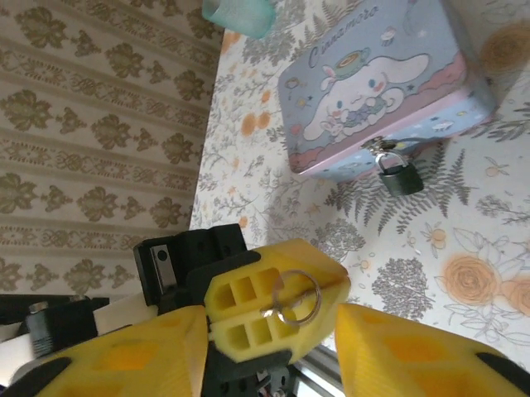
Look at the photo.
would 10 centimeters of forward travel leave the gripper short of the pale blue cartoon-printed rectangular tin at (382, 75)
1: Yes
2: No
1
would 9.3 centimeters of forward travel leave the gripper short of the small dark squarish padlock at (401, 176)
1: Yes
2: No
1
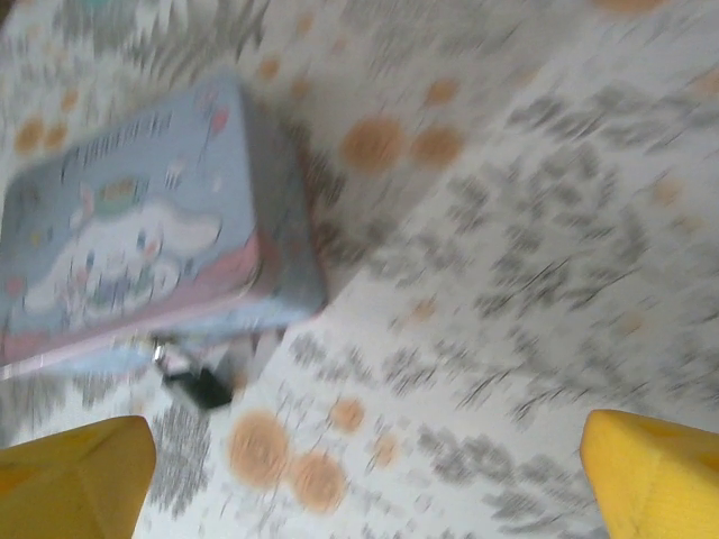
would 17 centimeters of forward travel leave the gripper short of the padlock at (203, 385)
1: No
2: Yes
1
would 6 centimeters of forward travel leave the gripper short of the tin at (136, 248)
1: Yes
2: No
1
